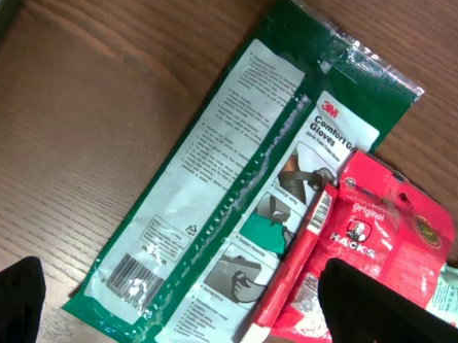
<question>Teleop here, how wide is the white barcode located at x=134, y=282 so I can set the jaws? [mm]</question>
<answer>37</answer>
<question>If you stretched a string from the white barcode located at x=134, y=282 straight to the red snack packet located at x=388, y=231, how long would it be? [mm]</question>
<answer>196</answer>
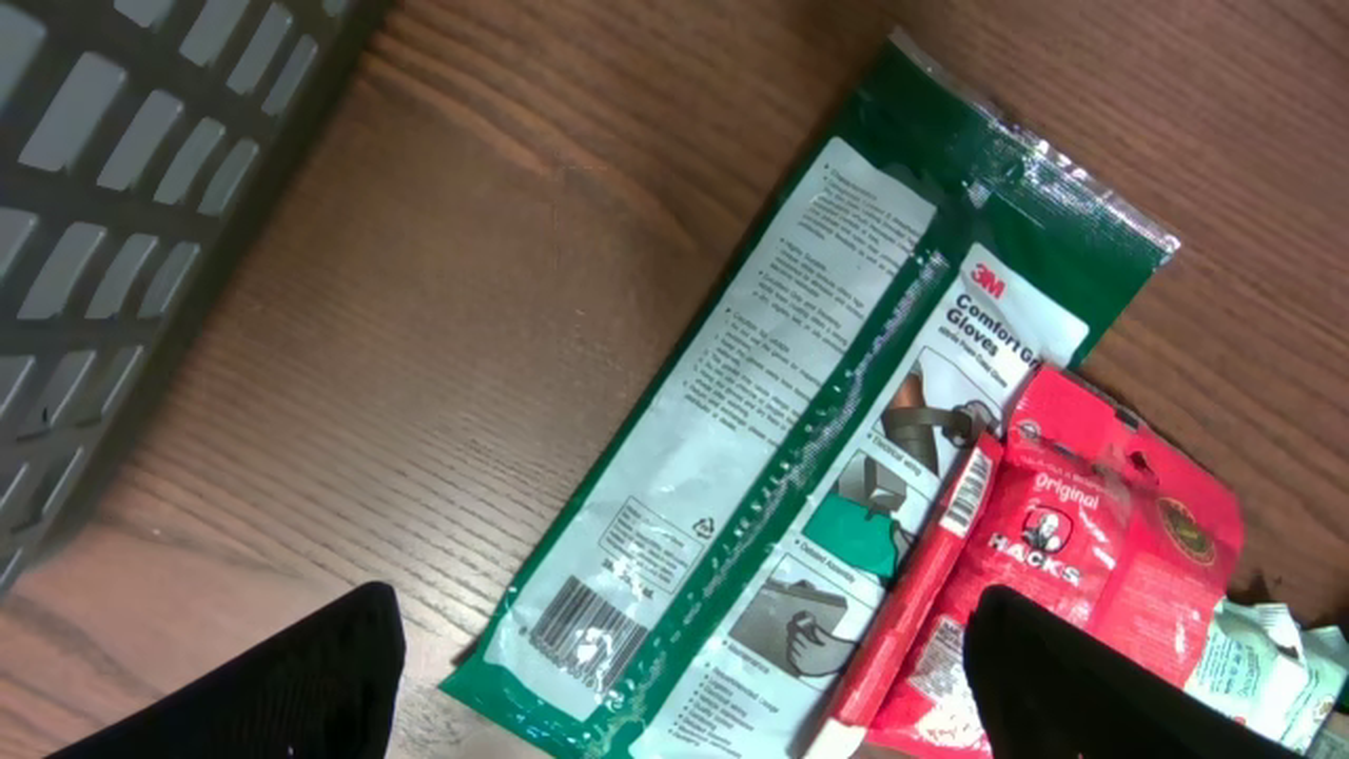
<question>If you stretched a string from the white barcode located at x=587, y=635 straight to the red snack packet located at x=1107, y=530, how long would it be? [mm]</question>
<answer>196</answer>
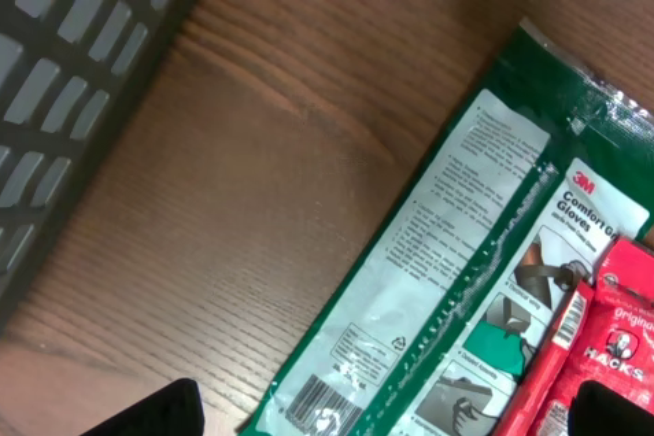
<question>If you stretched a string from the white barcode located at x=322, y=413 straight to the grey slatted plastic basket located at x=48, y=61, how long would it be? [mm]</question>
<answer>210</answer>
